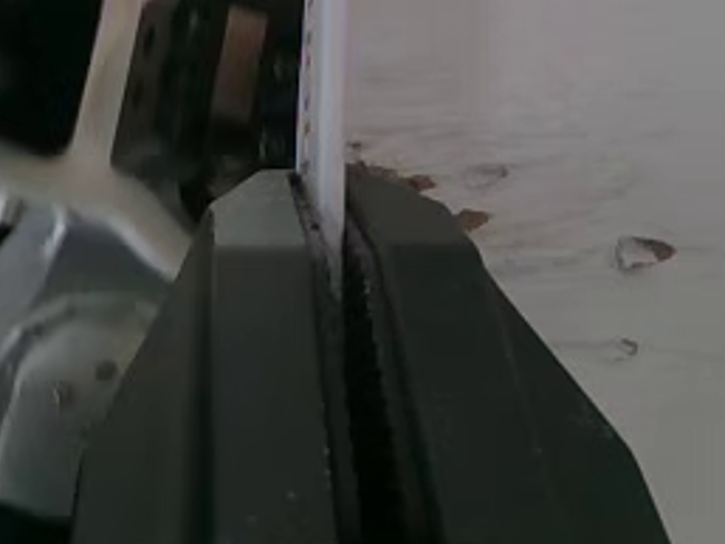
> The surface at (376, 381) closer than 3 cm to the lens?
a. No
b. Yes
a. No
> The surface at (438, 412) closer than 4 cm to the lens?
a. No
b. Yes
a. No
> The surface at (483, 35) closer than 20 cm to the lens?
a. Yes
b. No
a. Yes
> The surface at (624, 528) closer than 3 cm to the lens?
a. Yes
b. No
b. No
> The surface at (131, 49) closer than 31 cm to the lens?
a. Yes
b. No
a. Yes
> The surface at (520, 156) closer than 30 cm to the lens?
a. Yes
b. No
a. Yes
